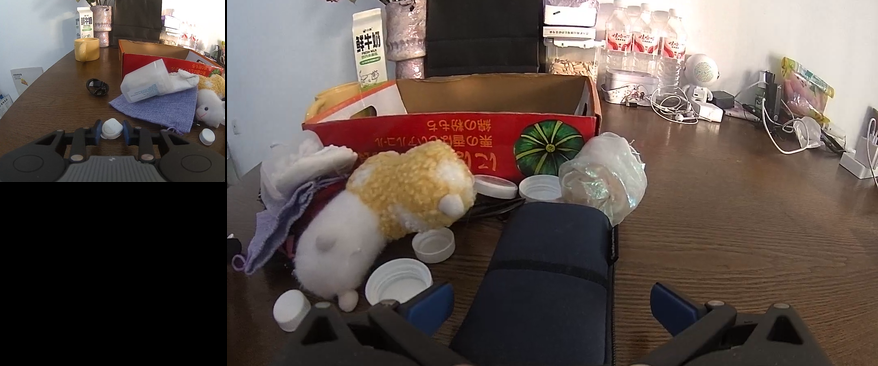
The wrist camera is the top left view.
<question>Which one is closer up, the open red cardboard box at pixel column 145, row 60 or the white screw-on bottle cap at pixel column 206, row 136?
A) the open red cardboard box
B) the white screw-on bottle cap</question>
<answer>B</answer>
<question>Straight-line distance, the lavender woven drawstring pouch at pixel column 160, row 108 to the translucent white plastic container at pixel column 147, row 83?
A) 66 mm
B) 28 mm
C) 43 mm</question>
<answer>C</answer>
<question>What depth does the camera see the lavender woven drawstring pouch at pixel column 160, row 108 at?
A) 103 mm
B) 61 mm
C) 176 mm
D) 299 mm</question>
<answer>C</answer>
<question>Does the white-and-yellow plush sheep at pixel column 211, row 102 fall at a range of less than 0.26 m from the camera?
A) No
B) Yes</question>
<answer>B</answer>
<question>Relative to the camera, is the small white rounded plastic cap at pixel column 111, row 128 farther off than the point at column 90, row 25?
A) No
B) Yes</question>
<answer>A</answer>
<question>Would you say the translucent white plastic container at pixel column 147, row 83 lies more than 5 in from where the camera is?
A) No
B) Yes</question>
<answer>B</answer>
